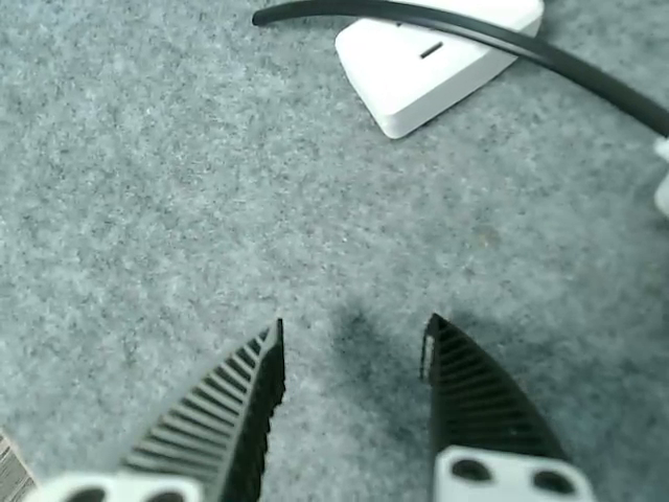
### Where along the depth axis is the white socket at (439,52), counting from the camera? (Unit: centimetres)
Estimated at 12.2 cm.

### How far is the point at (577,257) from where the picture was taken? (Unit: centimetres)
That's 12.6 cm.

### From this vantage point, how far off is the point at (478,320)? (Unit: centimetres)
Around 13.1 cm.

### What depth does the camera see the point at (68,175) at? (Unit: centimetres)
Looks like 17.6 cm.

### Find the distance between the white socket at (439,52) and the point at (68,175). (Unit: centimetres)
13.8 cm or so.

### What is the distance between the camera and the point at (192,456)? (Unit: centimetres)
The depth is 8.0 cm.

